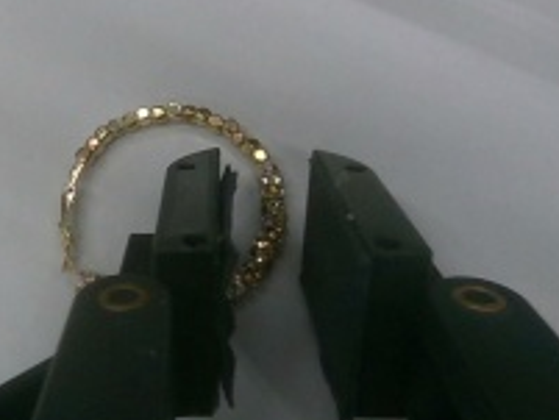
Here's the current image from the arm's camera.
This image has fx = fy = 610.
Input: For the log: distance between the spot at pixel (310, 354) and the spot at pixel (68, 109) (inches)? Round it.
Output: It comes to 3 in.
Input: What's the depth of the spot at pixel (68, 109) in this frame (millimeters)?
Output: Looks like 120 mm.
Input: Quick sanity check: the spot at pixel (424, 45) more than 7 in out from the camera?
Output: no
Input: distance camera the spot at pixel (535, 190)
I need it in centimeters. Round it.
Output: About 12 cm.
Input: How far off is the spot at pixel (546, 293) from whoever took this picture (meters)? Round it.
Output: Somewhere near 0.12 m.
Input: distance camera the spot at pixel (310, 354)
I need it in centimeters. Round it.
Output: Looks like 11 cm.
